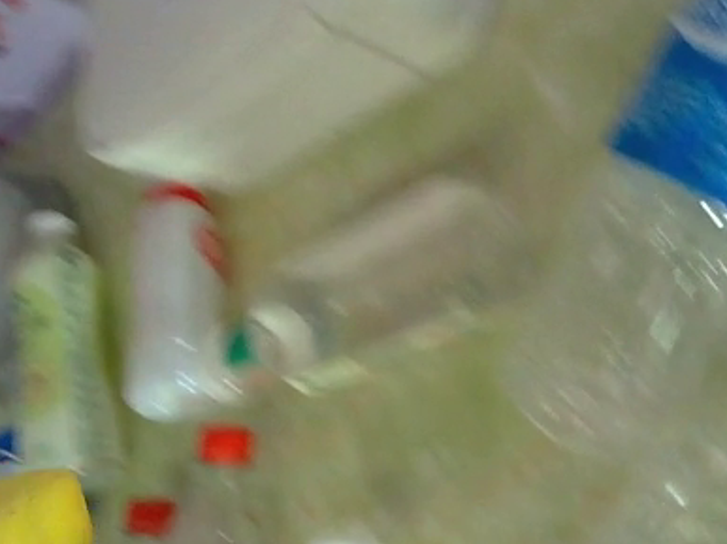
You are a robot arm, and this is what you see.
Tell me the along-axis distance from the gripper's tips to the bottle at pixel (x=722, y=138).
15 centimeters along the approach axis.
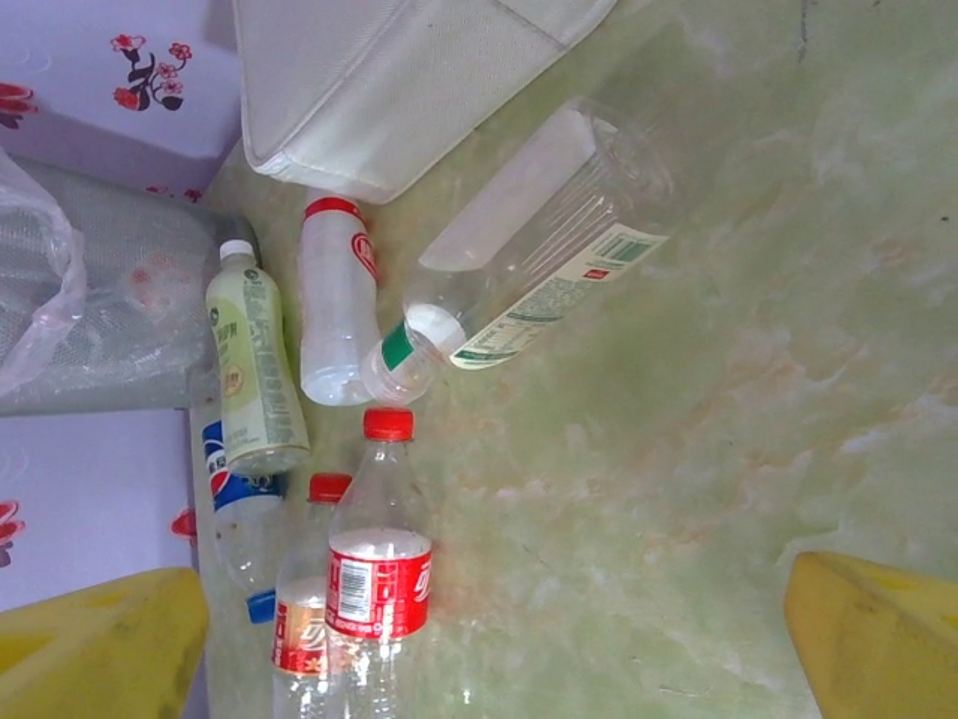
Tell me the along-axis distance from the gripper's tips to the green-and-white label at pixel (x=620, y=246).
16 centimeters along the approach axis.
